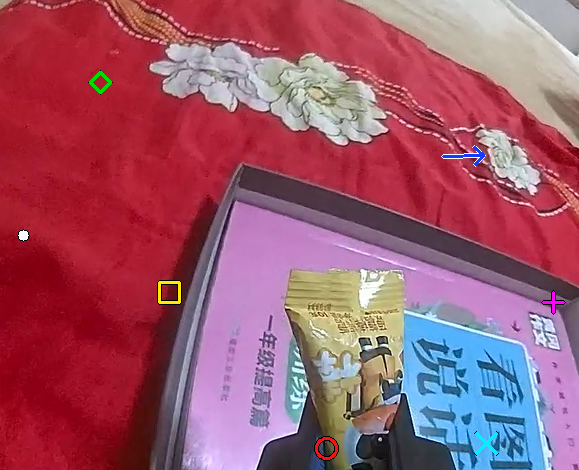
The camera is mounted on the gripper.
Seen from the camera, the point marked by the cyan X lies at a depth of 20.9 cm.
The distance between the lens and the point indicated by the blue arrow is 40.0 cm.
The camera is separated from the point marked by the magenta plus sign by 30.7 cm.
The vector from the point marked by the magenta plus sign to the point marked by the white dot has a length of 37.9 cm.
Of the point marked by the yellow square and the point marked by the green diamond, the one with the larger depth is the point marked by the green diamond.
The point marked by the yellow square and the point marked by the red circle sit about 13.6 cm from each other.
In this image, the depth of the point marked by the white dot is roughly 18.2 cm.
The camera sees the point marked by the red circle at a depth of 9.2 cm.
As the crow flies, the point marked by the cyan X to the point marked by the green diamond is 36.1 cm.
